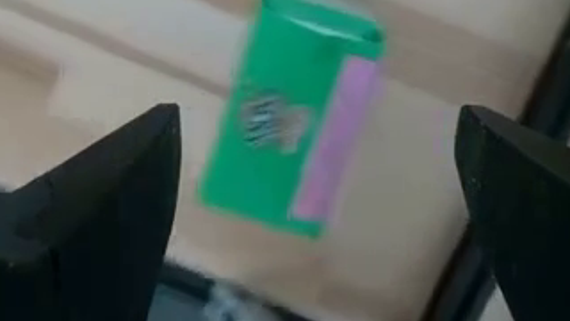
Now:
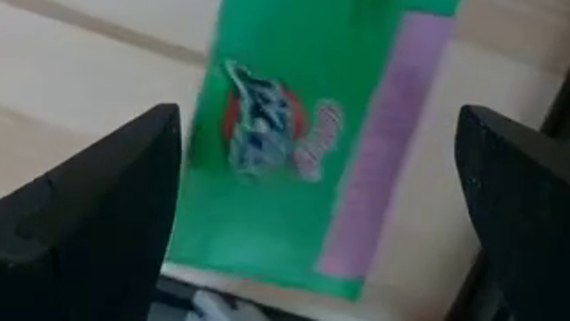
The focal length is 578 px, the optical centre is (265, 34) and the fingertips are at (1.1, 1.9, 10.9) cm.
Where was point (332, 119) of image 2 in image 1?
[302, 117]
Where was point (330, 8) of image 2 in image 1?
[301, 52]
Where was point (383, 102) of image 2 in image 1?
[335, 110]
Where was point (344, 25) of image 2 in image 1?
[309, 62]
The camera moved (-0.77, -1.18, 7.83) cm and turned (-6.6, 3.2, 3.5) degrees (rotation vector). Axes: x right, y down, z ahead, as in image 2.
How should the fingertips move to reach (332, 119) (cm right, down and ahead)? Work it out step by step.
Match in image 1: (302, 117)
Lens distortion: small
With the camera's turn undone = (302, 117) rotated by (6.6, -3.2, -3.5) degrees = (272, 48)
Shift in y = 48 - 119 = -71 px
Pixels from centre = 48 - 34 = 14 px
Depth = (focal length · move down - pixels from centre · move ahead) / shift = (578 · (-1.18) - 14 · 7.83) / (-71) = (-682.04 - 109.62) / (-71) = -791.66 / (-71) = 11.2 cm
Right of the camera = (x - centre x) · depth / focal length = (332 - 265) · 11.2 / 578 = 1.3 cm
Down from the camera = (y - centre y) · depth / focal length = (119 - 34) · 11.2 / 578 = 1.6 cm
Offset = (right, down, depth) - fingertips = (1.3, 1.6, 11.2) - (1.1, 1.9, 10.9) = (0.2, -0.3, 0.3) cm
Would closing now pinch that exact spot? yes
